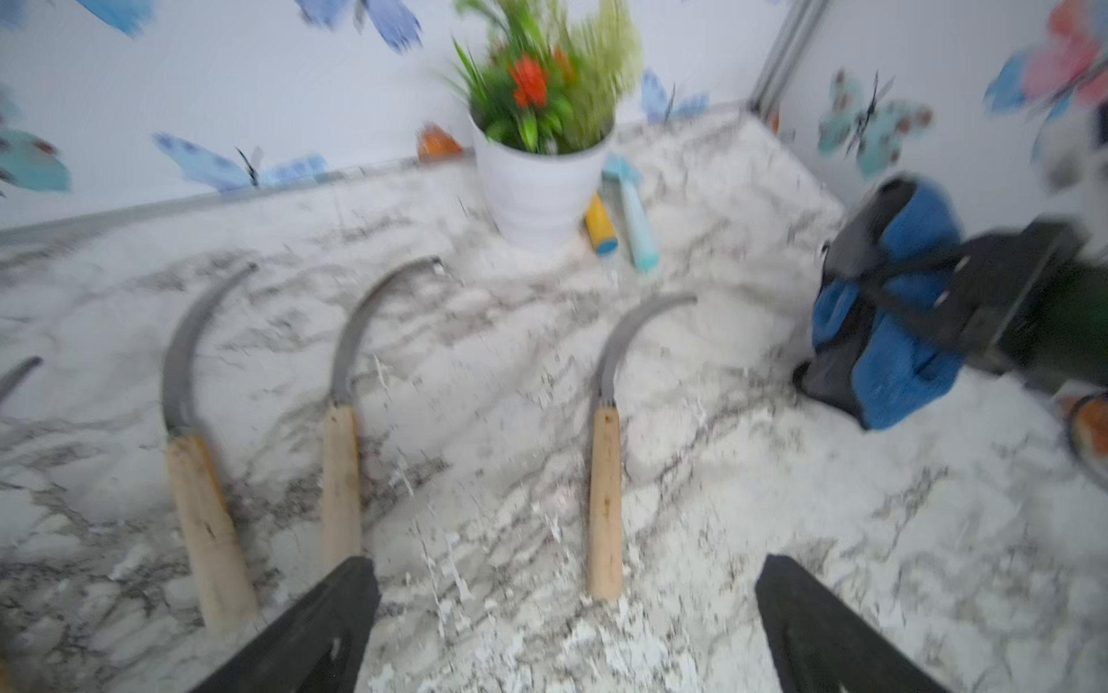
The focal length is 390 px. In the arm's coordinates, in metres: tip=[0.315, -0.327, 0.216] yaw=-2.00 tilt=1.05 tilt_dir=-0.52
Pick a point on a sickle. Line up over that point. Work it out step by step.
Sickle: pixel (606, 496)
Spot straight below the gripper: (515, 605)
Error right in the image: about 0.062 m
Error up in the image: about 0.062 m
Image right, in the arm's axes = (cos(yaw), sin(yaw)) = (cos(-2.00), sin(-2.00)) = (-0.416, -0.909)
Image up, in the arm's axes = (-sin(yaw), cos(yaw)) = (0.909, -0.416)
Move = error right * image right + error up * image up = 0.062 * (-0.416, -0.909) + 0.062 * (0.909, -0.416) = (0.031, -0.082) m
Target = tip + move = (0.315, -0.327) + (0.031, -0.082) = (0.346, -0.409) m
Length of the move = sqrt(0.031^2 + (-0.082)^2) = 0.088 m
Already lined up (within 0.02 m)? 0.088 >= 0.02, so no
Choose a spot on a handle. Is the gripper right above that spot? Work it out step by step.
Handle: pixel (228, 602)
Spot straight below the gripper: (515, 605)
Error right in the image: about -0.171 m
Error up in the image: about 0.001 m
Image right, in the arm's axes = (cos(yaw), sin(yaw)) = (cos(-2.00), sin(-2.00)) = (-0.416, -0.909)
Image up, in the arm's axes = (-sin(yaw), cos(yaw)) = (0.909, -0.416)
Move = error right * image right + error up * image up = -0.171 * (-0.416, -0.909) + 0.001 * (0.909, -0.416) = (0.072, 0.155) m
Target = tip + move = (0.315, -0.327) + (0.072, 0.155) = (0.387, -0.172) m
Length of the move = sqrt(0.072^2 + 0.155^2) = 0.171 m
Lined up (within 0.02 m)? 0.171 >= 0.02, so no
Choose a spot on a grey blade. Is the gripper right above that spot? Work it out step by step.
Grey blade: pixel (182, 345)
Spot straight below the gripper: (515, 605)
Error right in the image: about -0.283 m
Error up in the image: about 0.172 m
Image right, in the arm's axes = (cos(yaw), sin(yaw)) = (cos(-2.00), sin(-2.00)) = (-0.416, -0.909)
Image up, in the arm's axes = (-sin(yaw), cos(yaw)) = (0.909, -0.416)
Move = error right * image right + error up * image up = -0.283 * (-0.416, -0.909) + 0.172 * (0.909, -0.416) = (0.274, 0.186) m
Target = tip + move = (0.315, -0.327) + (0.274, 0.186) = (0.589, -0.141) m
Length of the move = sqrt(0.274^2 + 0.186^2) = 0.331 m
Lined up (within 0.02 m)? 0.331 >= 0.02, so no
